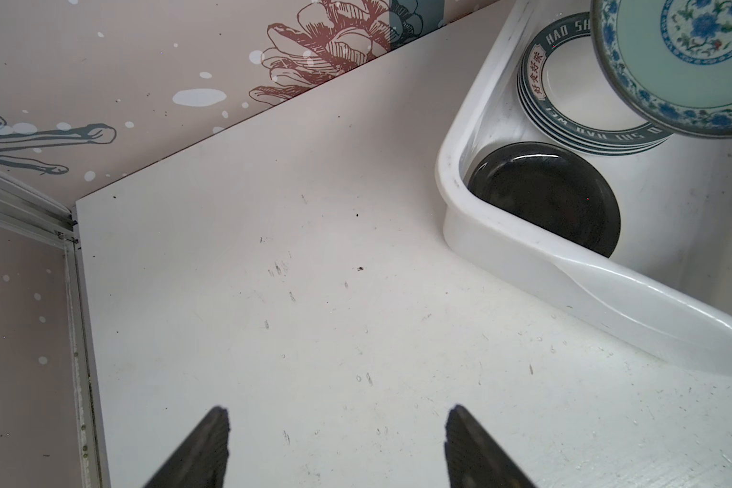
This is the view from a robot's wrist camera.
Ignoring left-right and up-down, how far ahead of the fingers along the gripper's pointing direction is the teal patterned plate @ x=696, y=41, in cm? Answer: About 22.3 cm.
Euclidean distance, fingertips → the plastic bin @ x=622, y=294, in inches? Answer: My estimate: 8.5 in.
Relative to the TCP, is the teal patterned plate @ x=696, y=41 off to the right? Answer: Yes
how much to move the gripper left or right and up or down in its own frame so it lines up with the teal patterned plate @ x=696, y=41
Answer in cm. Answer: You'd move 28.6 cm right and 10.2 cm up.
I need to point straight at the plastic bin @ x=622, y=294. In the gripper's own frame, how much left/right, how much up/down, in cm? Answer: It's 18.6 cm right and 3.6 cm down in the gripper's frame.
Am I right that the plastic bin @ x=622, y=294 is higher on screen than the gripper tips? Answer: Yes.
